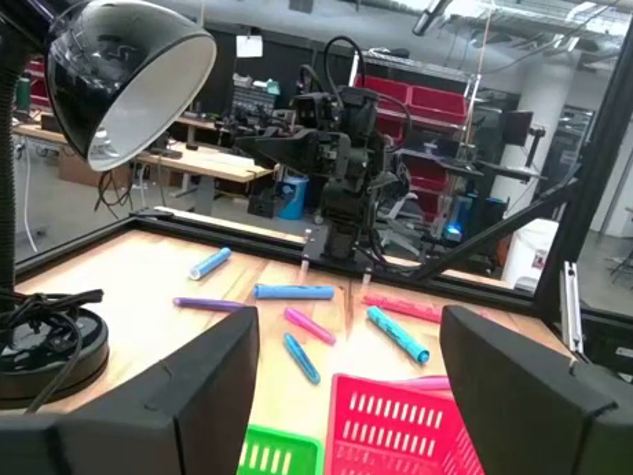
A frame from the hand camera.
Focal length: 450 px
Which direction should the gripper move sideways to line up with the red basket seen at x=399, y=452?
Right
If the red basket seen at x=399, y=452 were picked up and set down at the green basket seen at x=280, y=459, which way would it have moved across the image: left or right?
Left
